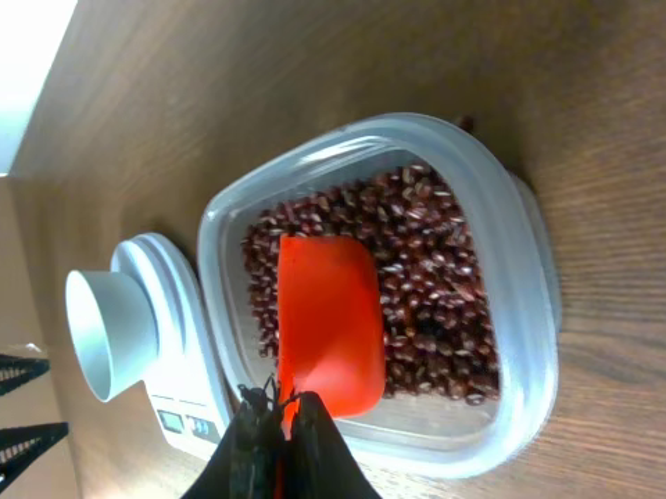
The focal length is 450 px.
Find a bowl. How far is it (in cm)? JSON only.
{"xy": [108, 333], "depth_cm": 35.5}
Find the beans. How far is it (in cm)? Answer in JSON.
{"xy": [441, 279], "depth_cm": 16.5}
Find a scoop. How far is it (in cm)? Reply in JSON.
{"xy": [330, 326], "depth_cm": 13.0}
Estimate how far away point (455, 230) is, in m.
0.156
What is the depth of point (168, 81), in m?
0.386
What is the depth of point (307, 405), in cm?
8.4
